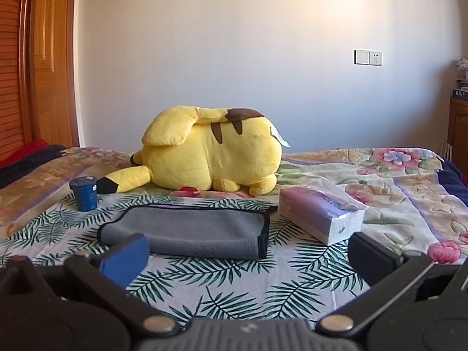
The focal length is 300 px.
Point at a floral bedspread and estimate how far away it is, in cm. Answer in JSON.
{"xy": [306, 278], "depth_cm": 40.4}
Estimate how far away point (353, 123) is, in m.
1.711
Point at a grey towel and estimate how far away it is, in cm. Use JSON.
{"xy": [179, 231], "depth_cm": 52.0}
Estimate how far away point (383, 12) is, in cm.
149.8
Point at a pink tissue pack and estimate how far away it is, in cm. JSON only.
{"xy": [328, 214], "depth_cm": 48.4}
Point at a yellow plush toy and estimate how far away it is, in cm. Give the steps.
Position in the image: (224, 149)
Edges: (192, 187), (194, 106)
Size in the image = sqrt((194 - 192)^2 + (187 - 106)^2) = 81 px
Physical size: about 21.4 cm
Depth = focal length * physical size / size in the image = 300 * 21.4 / 81 = 79.3 cm
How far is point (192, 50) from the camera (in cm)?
169.4
